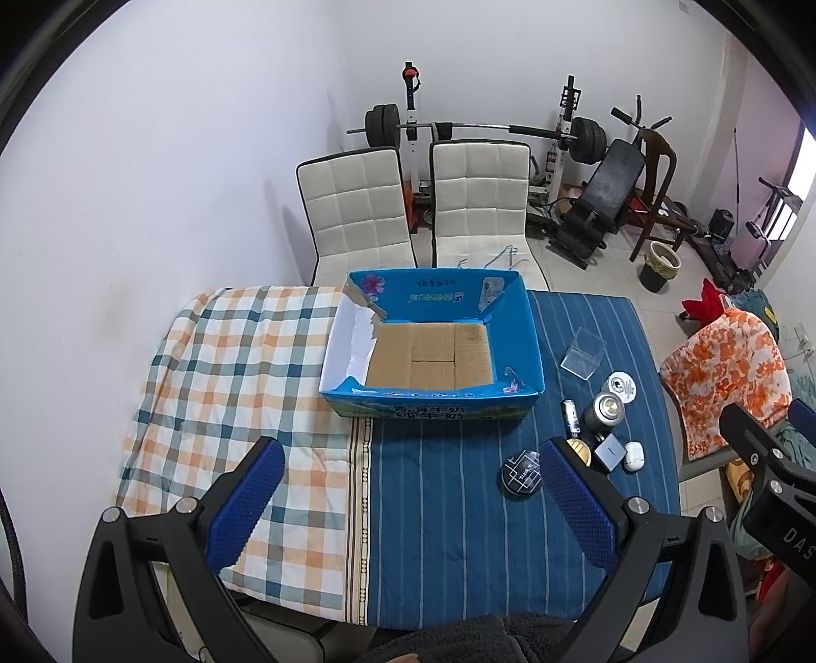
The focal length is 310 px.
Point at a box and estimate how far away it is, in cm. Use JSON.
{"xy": [421, 343], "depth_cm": 61.0}
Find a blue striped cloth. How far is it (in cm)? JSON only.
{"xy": [457, 549], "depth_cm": 40.5}
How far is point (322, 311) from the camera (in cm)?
68.0
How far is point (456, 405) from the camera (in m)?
0.45
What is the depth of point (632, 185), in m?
1.37
